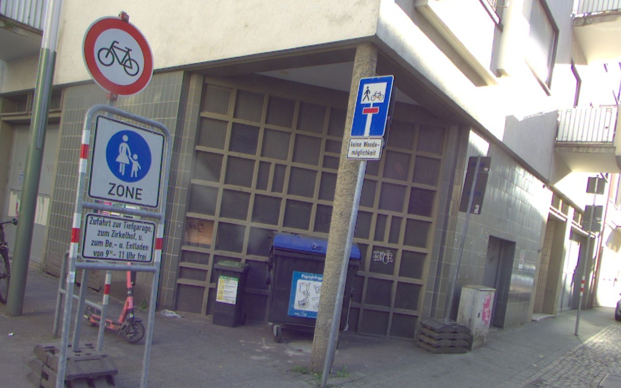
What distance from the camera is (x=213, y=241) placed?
293 inches

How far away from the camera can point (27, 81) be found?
1087 centimetres

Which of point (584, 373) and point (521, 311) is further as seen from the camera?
point (521, 311)

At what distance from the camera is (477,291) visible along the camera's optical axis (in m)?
7.87

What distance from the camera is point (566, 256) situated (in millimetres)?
15533

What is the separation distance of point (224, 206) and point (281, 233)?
125cm

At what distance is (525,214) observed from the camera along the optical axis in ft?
36.2

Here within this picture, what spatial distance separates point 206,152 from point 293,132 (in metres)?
1.39

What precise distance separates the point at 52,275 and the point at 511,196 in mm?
9499

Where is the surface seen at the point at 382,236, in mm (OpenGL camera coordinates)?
(1180, -667, -7811)

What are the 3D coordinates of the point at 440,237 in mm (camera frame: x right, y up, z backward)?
(2134, -700, -7896)

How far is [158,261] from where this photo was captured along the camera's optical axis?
149 inches

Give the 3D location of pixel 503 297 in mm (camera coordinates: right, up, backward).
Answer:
(4380, -2262, -10765)

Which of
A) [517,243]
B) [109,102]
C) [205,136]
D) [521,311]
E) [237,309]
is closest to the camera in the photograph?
[237,309]

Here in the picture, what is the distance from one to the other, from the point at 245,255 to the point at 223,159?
147 cm

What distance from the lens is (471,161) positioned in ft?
25.2

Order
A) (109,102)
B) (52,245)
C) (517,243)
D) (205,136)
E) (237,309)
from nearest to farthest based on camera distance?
(237,309), (205,136), (109,102), (52,245), (517,243)

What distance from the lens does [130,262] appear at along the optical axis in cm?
356

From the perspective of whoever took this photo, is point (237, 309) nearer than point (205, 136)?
Yes

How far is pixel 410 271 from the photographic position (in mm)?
7864

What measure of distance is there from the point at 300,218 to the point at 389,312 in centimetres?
207

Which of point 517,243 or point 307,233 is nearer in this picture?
point 307,233

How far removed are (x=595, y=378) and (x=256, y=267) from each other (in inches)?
220
